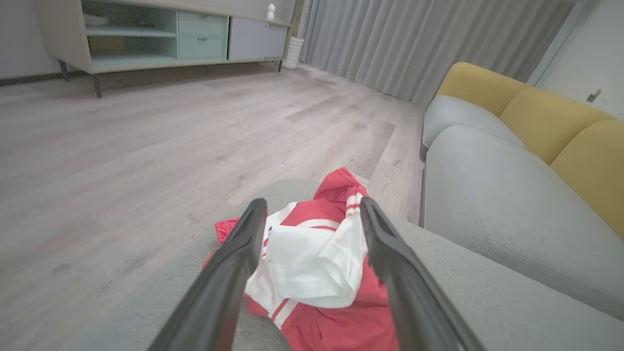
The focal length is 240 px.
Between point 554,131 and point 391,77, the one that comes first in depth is point 554,131.
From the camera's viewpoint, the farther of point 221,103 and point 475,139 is point 221,103.
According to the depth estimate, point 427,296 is sixty-three millimetres from the camera.
